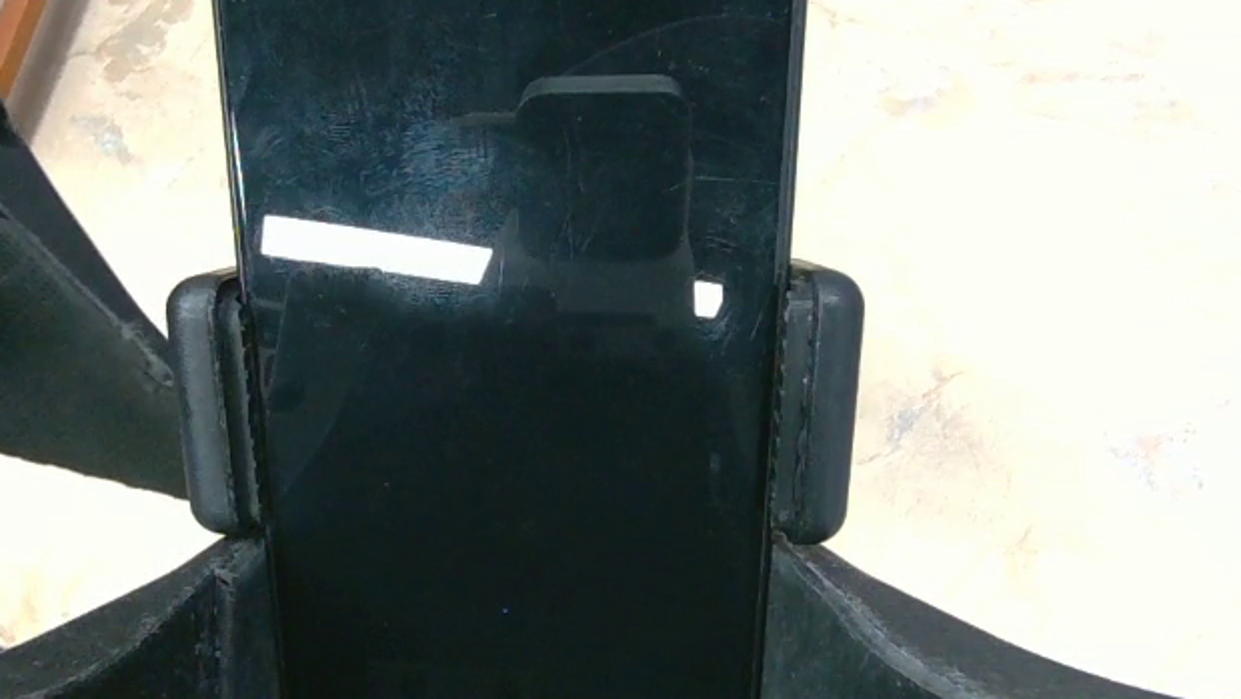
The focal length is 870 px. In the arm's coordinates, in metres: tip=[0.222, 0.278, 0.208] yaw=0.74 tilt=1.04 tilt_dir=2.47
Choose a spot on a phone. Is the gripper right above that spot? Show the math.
Phone: pixel (509, 97)
Going straight down, the gripper lands at: (519, 521)
Gap right in the picture ≈ 0.013 m
Gap up in the picture ≈ 0.049 m
Picture right, in the arm's axes = (cos(yaw), sin(yaw)) = (cos(0.74), sin(0.74)) = (0.738, 0.674)
Picture up, in the arm's axes = (-sin(yaw), cos(yaw)) = (-0.674, 0.738)
Move = gap right × picture right + gap up × picture up = 0.013 × (0.738, 0.674) + 0.049 × (-0.674, 0.738) = (-0.023, 0.045) m
Target = tip + move = (0.222, 0.278) + (-0.023, 0.045) = (0.199, 0.323) m
Distance to move = √((-0.023)² + 0.045²) = 0.051 m
Lined up (within 0.02 m)? 0.051 ≥ 0.02, so no
